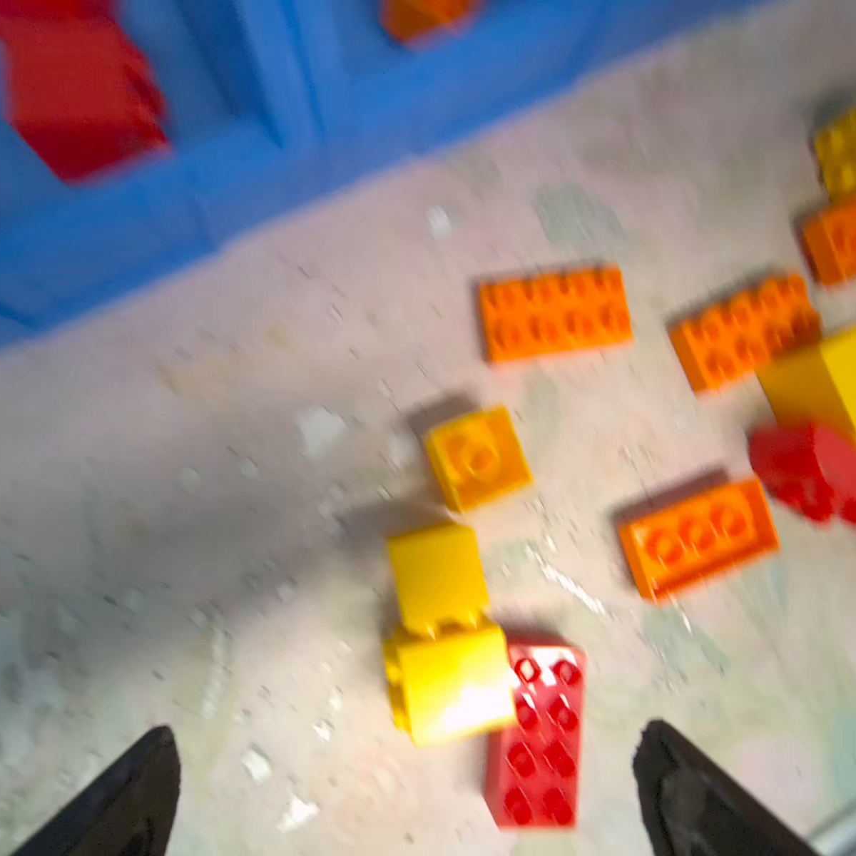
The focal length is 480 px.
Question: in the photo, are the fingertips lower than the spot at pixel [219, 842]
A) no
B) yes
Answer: A) no

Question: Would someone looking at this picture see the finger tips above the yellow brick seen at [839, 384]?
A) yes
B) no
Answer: B) no

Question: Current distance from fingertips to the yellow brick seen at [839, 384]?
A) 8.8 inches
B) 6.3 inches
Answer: A) 8.8 inches

